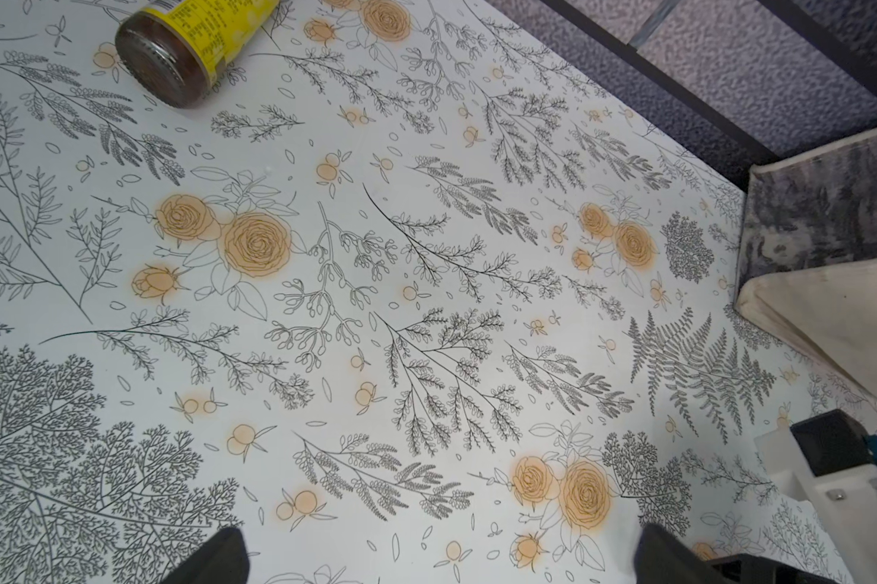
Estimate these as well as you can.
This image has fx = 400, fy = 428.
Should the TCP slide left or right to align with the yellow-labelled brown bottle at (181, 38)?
I'm going with left.
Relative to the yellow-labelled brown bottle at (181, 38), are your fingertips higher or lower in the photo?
In the photo, the fingertips appear lower than the yellow-labelled brown bottle at (181, 38).
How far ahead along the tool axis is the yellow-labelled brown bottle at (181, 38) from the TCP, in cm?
It's 18.9 cm.
